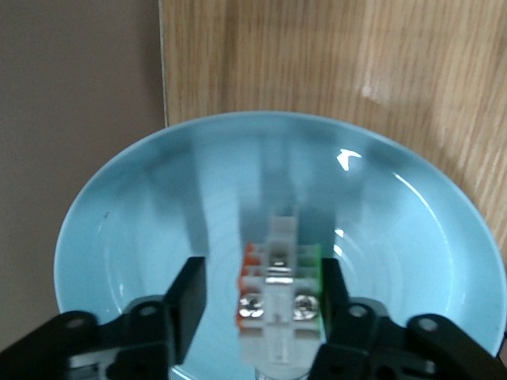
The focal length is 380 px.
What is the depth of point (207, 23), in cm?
13.6
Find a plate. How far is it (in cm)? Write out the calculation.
Position in the image: (196, 190)
Edges: (55, 265), (483, 221)
Size in pixels = √((483 − 55)² + (265 − 221)²) = 430 px
True size ≈ 16.6 cm
Depth = focal length × true size ÷ size in pixels = 380 × 16.6 ÷ 430 = 14.7 cm
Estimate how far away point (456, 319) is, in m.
0.16
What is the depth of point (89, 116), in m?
0.32
